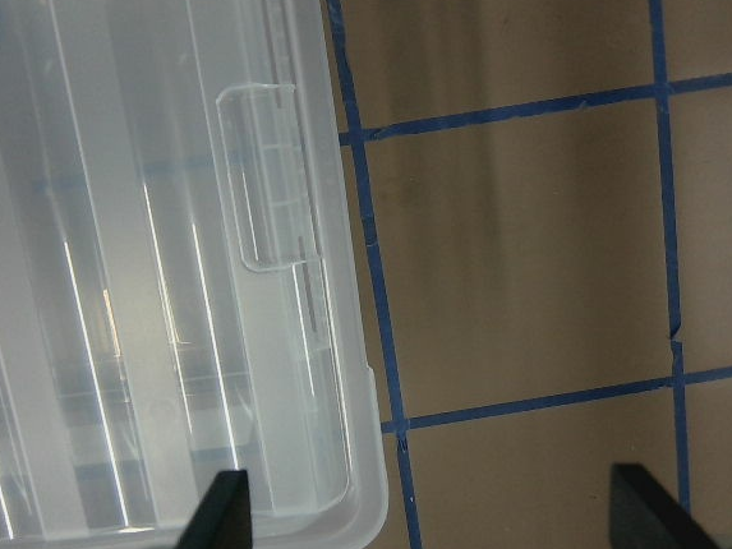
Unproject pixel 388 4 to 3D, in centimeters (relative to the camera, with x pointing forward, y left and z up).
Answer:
(43.3, -1.7, 19.8)

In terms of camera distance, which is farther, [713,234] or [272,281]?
[713,234]

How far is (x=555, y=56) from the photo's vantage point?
0.442 metres

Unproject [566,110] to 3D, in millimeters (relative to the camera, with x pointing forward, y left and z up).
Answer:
(450, -154, 126)

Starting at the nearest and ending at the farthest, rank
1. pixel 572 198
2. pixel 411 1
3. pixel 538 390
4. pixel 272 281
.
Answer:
pixel 272 281 < pixel 411 1 < pixel 572 198 < pixel 538 390

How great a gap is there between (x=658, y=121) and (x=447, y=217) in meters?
0.179

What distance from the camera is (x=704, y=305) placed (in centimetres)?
48.2

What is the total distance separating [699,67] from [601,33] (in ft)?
0.268

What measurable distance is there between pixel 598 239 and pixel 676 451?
20.2 cm

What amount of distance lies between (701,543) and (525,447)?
41.3 centimetres

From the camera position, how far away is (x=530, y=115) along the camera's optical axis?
451 millimetres

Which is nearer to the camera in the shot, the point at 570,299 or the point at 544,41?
the point at 544,41

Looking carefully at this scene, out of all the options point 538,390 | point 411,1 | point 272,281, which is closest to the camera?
point 272,281

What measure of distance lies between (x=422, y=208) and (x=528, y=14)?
0.537 feet

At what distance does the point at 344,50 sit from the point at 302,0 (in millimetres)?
181

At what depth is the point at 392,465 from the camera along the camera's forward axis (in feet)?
1.656

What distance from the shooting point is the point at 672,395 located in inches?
19.58

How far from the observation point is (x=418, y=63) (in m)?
0.442

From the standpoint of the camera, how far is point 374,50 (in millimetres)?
440

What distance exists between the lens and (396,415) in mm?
496

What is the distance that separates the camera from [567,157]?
0.457 meters

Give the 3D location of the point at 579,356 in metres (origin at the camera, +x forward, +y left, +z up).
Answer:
(0.489, -0.177, -0.068)
